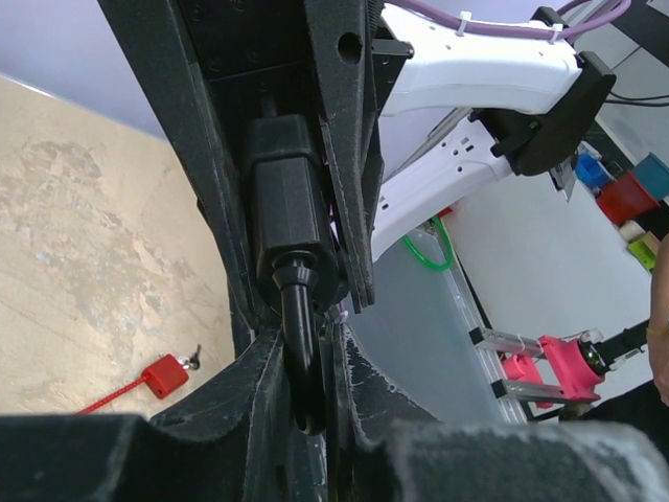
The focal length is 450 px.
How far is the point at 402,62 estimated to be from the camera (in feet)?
0.933

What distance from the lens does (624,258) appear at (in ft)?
7.521

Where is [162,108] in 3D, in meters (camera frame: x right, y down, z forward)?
(-0.055, -0.045, 0.143)

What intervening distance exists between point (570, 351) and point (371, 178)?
3.370ft

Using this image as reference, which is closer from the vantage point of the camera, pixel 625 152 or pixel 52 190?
pixel 52 190

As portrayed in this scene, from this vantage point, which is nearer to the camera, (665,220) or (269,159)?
(269,159)

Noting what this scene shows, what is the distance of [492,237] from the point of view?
9.277 feet

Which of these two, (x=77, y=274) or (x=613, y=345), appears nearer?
(x=77, y=274)

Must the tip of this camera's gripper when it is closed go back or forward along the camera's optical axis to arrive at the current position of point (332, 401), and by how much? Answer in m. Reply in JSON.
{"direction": "back", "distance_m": 0.068}

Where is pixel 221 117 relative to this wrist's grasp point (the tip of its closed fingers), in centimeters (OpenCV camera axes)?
(-3.3, -7.2, 1.0)

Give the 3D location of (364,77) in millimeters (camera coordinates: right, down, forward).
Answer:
(10, -61, 158)

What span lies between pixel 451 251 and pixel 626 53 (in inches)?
91.57

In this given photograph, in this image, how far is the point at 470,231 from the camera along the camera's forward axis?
2.944 meters

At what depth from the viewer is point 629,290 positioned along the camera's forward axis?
2235 millimetres

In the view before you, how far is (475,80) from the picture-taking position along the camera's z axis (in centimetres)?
33.2

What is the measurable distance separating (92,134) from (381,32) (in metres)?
0.443

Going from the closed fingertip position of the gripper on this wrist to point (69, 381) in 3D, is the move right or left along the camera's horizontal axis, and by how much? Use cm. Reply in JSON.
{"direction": "left", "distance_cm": 22.5}

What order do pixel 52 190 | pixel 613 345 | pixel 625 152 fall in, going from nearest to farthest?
1. pixel 52 190
2. pixel 613 345
3. pixel 625 152

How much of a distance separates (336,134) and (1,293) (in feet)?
1.297

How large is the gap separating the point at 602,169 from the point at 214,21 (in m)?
2.934

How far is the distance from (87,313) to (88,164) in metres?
0.204

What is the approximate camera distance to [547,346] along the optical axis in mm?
1050

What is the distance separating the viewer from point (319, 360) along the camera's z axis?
0.107m

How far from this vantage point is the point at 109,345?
433mm

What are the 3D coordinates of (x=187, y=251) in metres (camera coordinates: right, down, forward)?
(-0.185, 0.001, 0.566)

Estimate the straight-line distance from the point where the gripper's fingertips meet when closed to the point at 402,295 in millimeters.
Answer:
701

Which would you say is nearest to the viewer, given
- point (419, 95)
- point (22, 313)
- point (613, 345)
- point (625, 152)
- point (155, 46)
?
point (155, 46)
